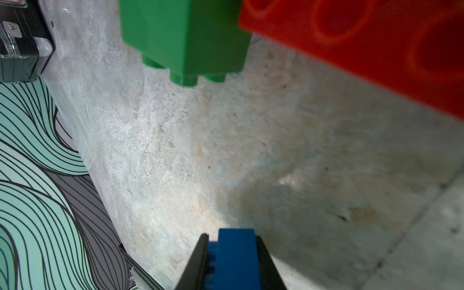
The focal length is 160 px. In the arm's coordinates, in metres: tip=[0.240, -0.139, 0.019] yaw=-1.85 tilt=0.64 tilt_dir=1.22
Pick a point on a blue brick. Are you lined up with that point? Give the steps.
Blue brick: pixel (235, 258)
Spot straight below the gripper: (239, 226)
Offset right in the image ≈ 0.014 m (measured parallel to the ground, though from here the point appears left of the landing spot)
Offset up in the image ≈ 0.016 m (measured parallel to the ground, though from here the point appears below the landing spot)
Image right, in the arm's axes = (cos(yaw), sin(yaw)) = (cos(-1.85), sin(-1.85)) = (-0.276, -0.961)
Image up, in the arm's axes = (-sin(yaw), cos(yaw)) = (0.961, -0.276)
Move = offset right × image right + offset up × image up = 0.014 × (-0.276, -0.961) + 0.016 × (0.961, -0.276) = (0.012, -0.018) m
Goal = tip + move = (0.240, -0.139) + (0.012, -0.018) = (0.252, -0.157) m
Distance to move = √(0.012² + (-0.018)²) = 0.022 m
Lined up (within 0.02 m)? 0.022 ≥ 0.02, so no
